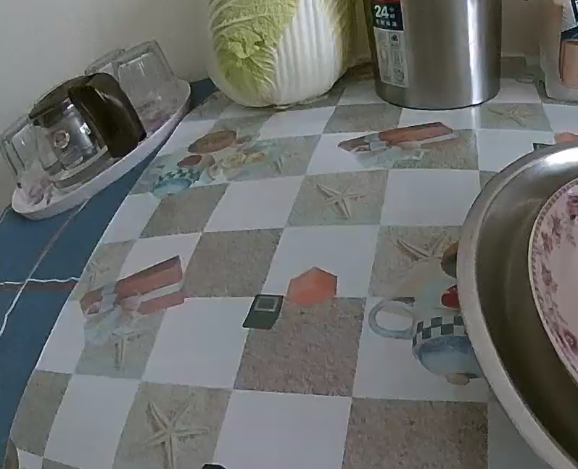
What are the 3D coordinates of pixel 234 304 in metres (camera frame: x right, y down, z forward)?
(-0.034, 0.042, 0.272)

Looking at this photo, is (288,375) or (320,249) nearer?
(288,375)

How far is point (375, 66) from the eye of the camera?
417 mm

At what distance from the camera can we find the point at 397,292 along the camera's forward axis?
0.242m

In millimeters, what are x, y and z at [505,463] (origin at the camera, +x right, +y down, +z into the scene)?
(91, 97, 155)

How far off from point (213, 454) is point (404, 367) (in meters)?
0.107

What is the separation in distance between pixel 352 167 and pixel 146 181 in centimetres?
20.6

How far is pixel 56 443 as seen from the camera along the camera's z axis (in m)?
0.238

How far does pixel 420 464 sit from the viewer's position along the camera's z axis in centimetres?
16.8

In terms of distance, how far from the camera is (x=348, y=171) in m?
0.341

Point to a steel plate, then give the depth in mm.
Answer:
[498, 350], 134 mm

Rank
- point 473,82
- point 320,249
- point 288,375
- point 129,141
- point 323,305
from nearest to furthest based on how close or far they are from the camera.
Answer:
point 288,375
point 323,305
point 320,249
point 473,82
point 129,141

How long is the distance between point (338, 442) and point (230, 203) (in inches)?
8.48

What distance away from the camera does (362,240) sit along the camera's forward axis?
0.921 ft

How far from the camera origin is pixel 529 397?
0.395 ft

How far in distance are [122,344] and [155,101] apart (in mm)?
371

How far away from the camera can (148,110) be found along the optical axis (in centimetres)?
55.0

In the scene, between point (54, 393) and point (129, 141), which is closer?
point (54, 393)

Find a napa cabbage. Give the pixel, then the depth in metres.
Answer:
[282,8], 0.359 metres
